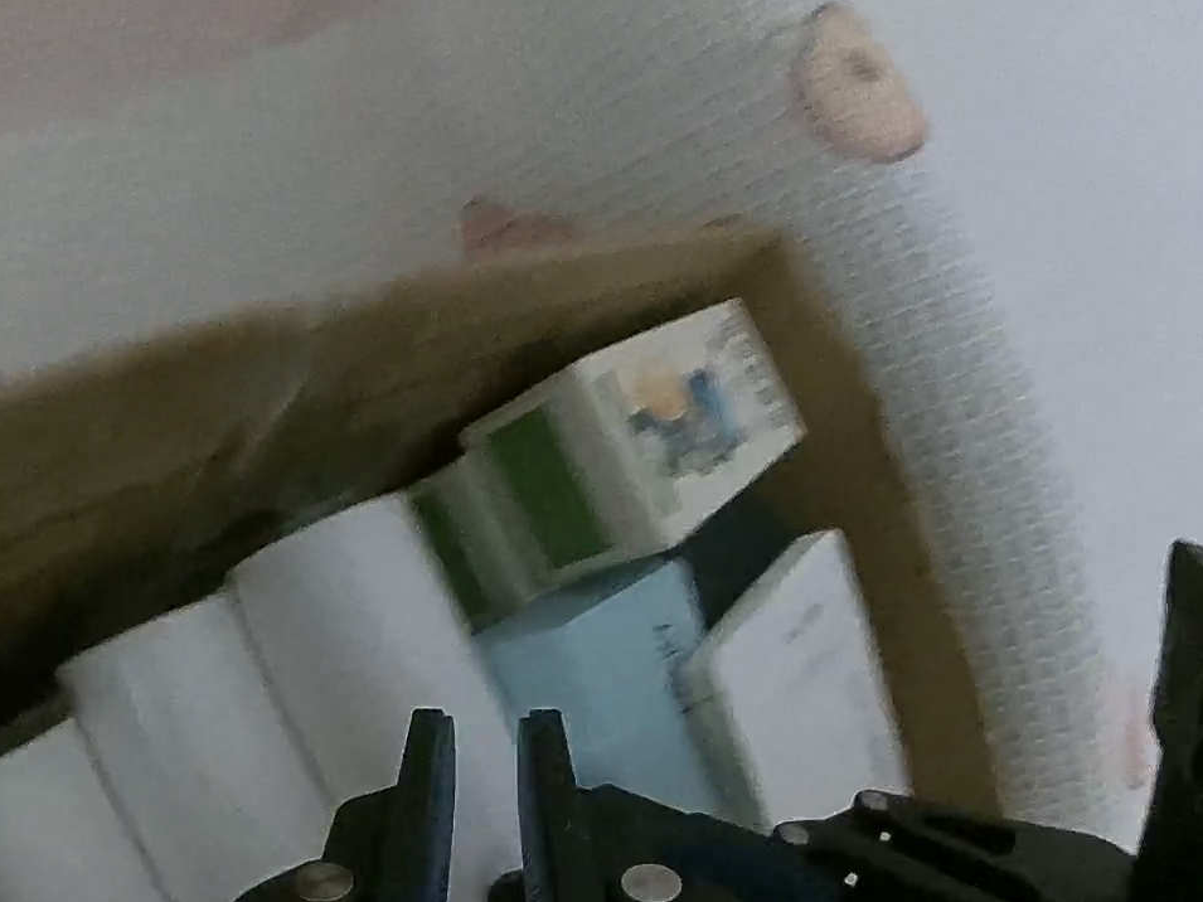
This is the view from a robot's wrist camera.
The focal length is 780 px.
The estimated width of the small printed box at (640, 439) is 0.046 metres.
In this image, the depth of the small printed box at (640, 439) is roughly 0.171 metres.
